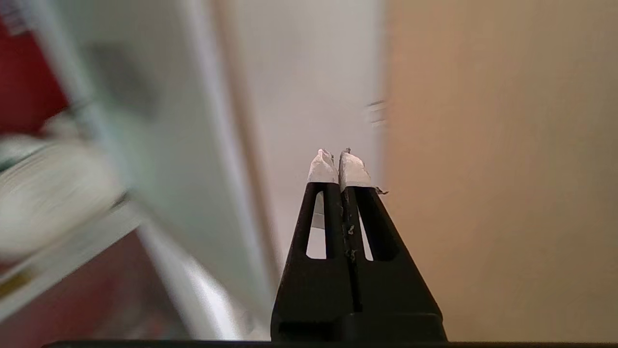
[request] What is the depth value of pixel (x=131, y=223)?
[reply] 78.2 centimetres.
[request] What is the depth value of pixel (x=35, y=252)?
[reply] 64.4 centimetres.
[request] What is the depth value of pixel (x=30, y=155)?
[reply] 62.5 centimetres.
